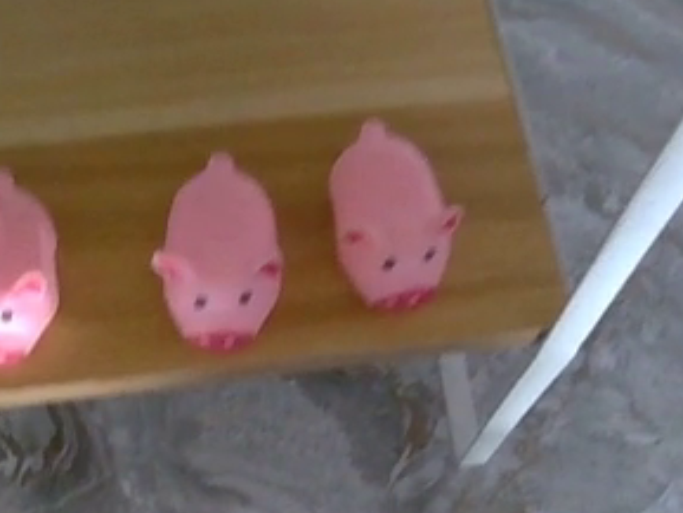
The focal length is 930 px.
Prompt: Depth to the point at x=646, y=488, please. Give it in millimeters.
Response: 404 mm

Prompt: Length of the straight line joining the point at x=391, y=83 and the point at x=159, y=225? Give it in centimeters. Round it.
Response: 9 cm

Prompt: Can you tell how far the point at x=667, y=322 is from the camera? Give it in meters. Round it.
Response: 0.44 m

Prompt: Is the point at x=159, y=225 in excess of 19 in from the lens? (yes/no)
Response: No

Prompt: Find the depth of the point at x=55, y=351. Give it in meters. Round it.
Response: 0.25 m

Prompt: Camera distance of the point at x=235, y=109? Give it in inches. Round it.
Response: 11 in

